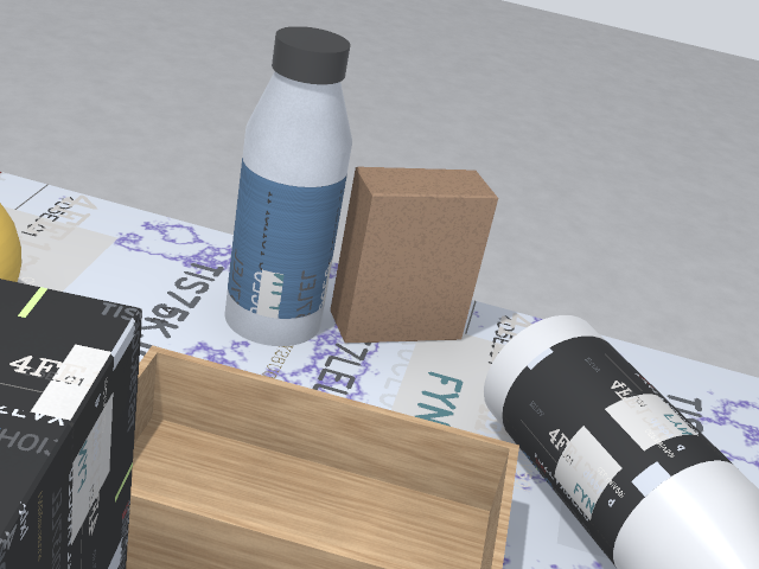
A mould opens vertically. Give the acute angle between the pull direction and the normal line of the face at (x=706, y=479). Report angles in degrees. 11°
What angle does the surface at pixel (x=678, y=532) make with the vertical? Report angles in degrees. 34°
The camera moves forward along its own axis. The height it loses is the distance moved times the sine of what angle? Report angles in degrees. 31°
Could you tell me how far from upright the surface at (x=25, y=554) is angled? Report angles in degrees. 0°
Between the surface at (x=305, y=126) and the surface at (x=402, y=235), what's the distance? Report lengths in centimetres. 6.8 cm
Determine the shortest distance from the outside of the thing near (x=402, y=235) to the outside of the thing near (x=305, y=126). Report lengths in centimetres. 0.6 cm
